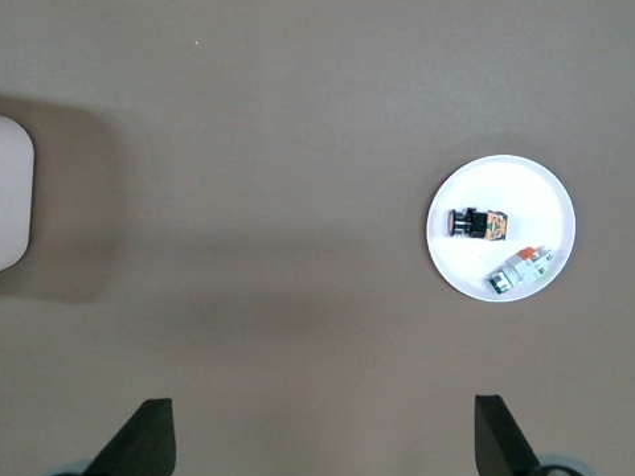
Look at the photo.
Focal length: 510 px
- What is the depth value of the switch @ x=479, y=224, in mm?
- ~613 mm
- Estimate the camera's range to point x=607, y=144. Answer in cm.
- ~60.7 cm
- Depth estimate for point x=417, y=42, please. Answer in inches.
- ~24.0 in
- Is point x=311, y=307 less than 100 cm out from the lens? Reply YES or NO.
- YES
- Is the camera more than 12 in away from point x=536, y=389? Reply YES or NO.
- YES
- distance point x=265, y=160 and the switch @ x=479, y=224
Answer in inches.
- ~10.9 in
